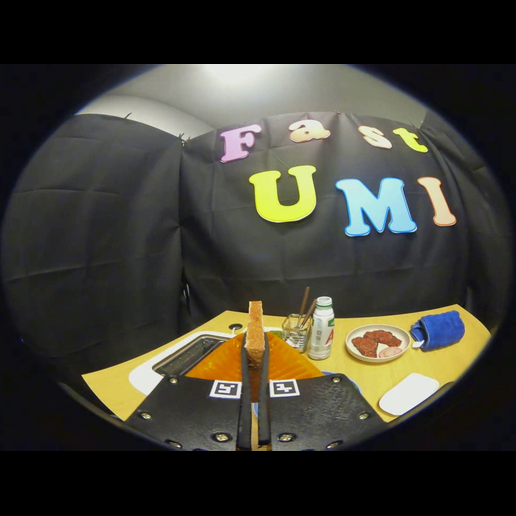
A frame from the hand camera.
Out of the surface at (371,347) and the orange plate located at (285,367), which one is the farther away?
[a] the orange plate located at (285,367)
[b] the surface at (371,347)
b
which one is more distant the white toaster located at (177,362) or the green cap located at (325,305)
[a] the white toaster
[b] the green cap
b
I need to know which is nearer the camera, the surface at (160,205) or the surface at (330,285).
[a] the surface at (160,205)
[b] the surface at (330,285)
b
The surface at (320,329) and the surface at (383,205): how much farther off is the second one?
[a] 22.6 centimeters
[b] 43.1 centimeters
a
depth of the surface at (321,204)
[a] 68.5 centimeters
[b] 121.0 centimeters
a
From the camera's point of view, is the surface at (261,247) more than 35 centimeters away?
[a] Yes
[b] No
a
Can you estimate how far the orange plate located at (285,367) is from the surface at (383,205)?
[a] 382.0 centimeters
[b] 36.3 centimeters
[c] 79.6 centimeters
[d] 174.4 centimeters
c
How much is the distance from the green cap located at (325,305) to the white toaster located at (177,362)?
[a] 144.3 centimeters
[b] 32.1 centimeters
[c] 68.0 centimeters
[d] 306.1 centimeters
b
